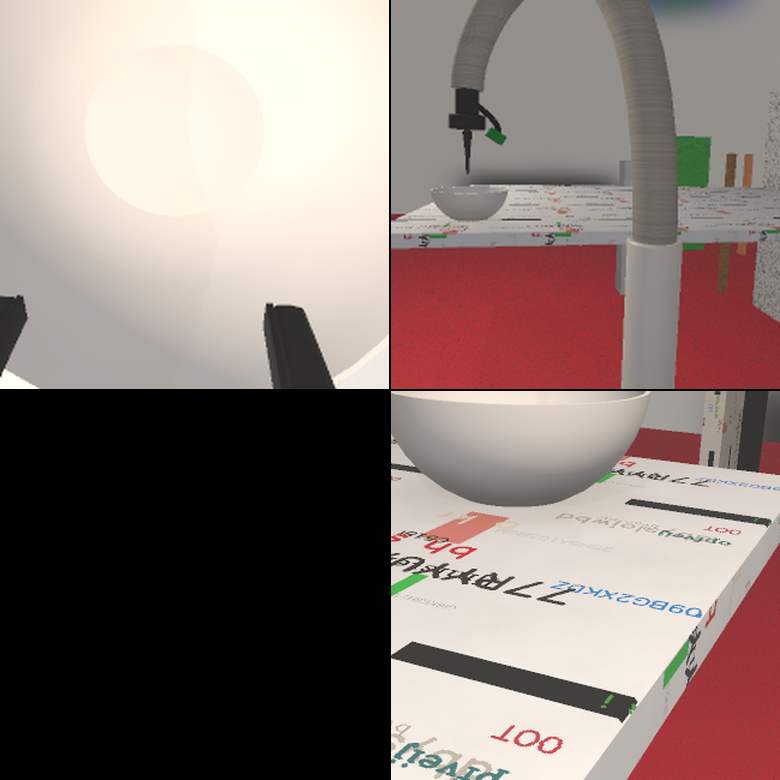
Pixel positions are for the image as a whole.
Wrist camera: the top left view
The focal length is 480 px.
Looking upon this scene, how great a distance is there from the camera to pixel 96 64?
17.6cm

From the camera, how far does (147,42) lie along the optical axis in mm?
173

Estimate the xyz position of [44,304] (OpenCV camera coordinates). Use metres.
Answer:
(-0.059, 0.042, 0.179)

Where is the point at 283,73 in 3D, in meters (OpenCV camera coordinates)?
(0.032, -0.045, 0.172)

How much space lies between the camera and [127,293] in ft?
0.636

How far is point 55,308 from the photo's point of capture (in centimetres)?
18.0

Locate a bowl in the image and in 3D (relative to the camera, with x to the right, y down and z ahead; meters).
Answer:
(171, 134), at (-0.009, -0.023, 0.187)

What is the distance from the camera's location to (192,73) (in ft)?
0.582

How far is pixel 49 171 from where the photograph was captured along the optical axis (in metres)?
0.188

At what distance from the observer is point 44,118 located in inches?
7.11

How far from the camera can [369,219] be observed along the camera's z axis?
0.529ft
